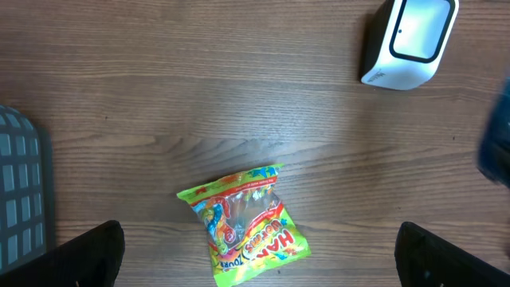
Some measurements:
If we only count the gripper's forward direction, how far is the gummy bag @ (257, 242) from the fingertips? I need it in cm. 18.8 centimeters forward.
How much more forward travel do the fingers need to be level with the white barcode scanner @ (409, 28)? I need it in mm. 302 millimeters along the approach axis.
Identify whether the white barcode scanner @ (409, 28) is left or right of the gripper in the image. Right!
